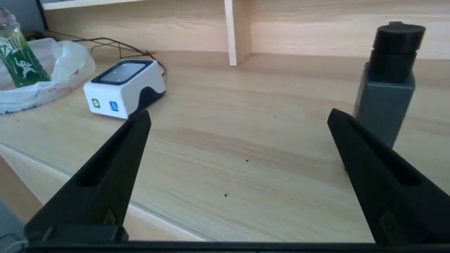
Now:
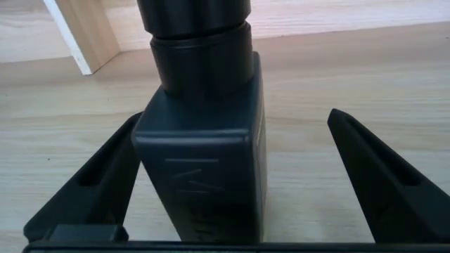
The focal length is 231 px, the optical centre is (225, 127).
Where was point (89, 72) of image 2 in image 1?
[235, 64]
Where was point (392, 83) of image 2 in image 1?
out of view
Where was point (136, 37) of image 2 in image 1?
[266, 44]
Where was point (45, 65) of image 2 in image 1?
[198, 55]
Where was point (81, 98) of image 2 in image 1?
[237, 79]
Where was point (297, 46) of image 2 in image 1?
hidden
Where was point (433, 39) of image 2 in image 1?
out of view
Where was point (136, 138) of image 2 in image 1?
[365, 84]
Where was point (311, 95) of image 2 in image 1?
[414, 102]
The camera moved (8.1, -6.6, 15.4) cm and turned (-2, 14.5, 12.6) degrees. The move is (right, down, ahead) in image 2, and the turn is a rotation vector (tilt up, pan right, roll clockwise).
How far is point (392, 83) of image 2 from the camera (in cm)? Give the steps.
Match in image 1: out of view, so can't triangulate
Estimated depth ≈ 24.3 cm
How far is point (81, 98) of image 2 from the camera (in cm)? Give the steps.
Match in image 1: (237, 79)
Lens distortion: small
Corrected for the turn = (237, 79) rotated by (2, -14.5, -12.6) degrees = (166, 74)
Parallax in x = 166 − 81 = 85 px
Pixels from centre = 166 − 225 = -59 px
Depth = (focal length × move right − pixels from centre × move ahead) ÷ parallax = (231 × 8.1 − (-59) × 15.4) ÷ 85 = (1871.1 − (-908.6)) ÷ 85 = 2779.7 ÷ 85 = 32.7 cm
